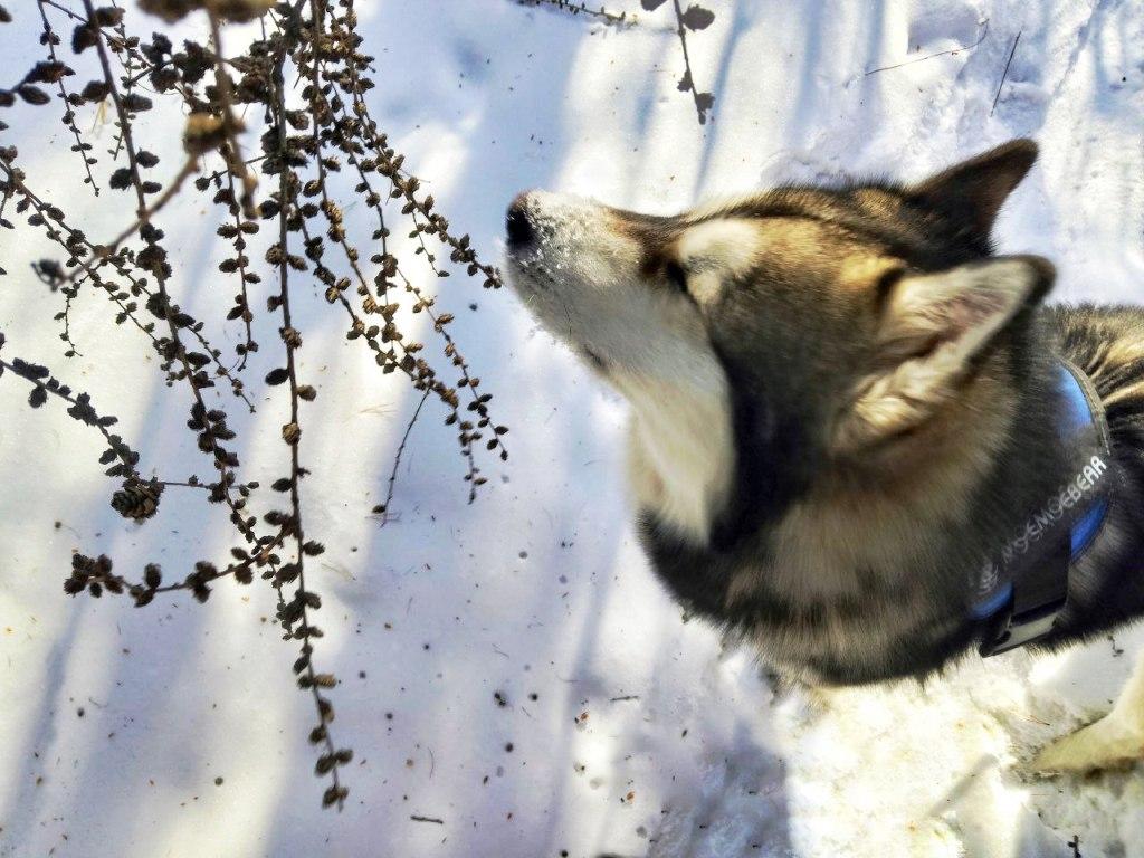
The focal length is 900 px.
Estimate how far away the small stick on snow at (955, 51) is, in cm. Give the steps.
Edge pixels: (864, 77), (988, 20)
True span ≈ 13.2 cm
Span in the image = √((988 - 864)² + (77 - 20)²) = 136 px
Distance = focal length · true span / span in the image = 900 · 13.2 / 136 = 87.4 cm
